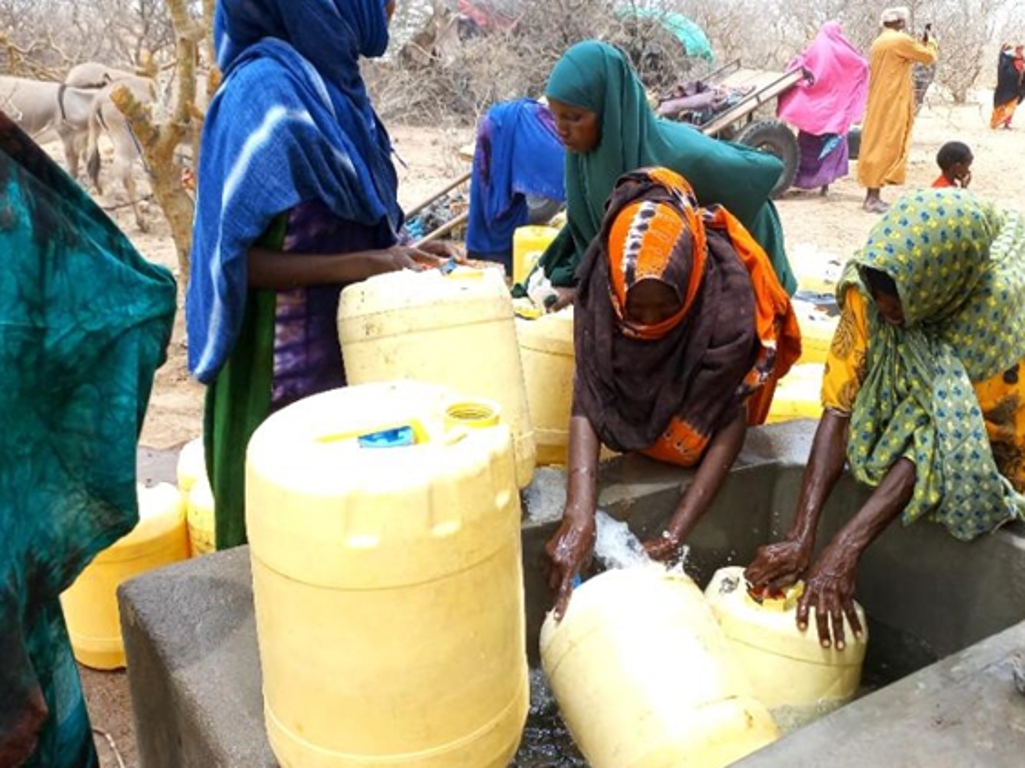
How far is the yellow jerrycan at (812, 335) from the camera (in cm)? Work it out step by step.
Endpoints: (806, 301), (813, 364)
True size ~ 24.9 cm
Apparent size = sqrt((813 - 806)**2 + (364 - 301)**2) = 63 px
Focal length ~ 1020 px
Distance = focal length * true size / apparent size = 1020 * 24.9 / 63 = 403.1 cm
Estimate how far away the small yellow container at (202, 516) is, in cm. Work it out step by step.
Endpoints: (199, 477), (201, 555)
True size ~ 23.6 cm
Apparent size = sqrt((201 - 199)**2 + (555 - 477)**2) = 78 px
Distance = focal length * true size / apparent size = 1020 * 23.6 / 78 = 308.6 cm
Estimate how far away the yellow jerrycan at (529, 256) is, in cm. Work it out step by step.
Endpoints: (553, 226), (511, 284)
True size ~ 37.2 cm
Apparent size = sqrt((553 - 511)**2 + (284 - 226)**2) = 72 px
Distance = focal length * true size / apparent size = 1020 * 37.2 / 72 = 527.0 cm
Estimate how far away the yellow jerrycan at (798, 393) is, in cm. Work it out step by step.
Endpoints: (794, 366), (794, 420)
True size ~ 18.7 cm
Apparent size = 420 - 366 = 54 px
Distance = focal length * true size / apparent size = 1020 * 18.7 / 54 = 353.2 cm
